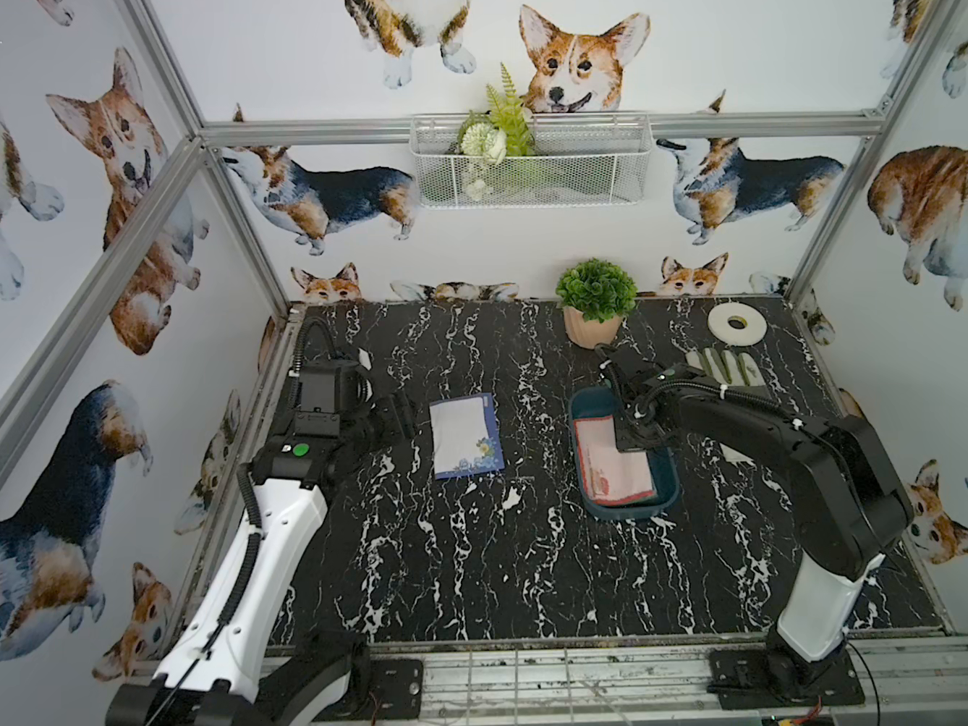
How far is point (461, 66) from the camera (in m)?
0.883
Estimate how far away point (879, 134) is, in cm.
95.1
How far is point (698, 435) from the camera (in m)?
0.641
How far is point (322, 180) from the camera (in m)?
1.019
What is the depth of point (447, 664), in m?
0.785
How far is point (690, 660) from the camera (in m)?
0.785
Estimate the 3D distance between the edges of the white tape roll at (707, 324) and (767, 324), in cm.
12.8
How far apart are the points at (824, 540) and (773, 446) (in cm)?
9.3
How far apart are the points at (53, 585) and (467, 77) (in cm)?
89.8
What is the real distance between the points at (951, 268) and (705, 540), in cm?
57.6
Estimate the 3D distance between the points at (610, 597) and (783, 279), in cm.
83.2
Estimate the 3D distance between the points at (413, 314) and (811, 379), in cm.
85.4
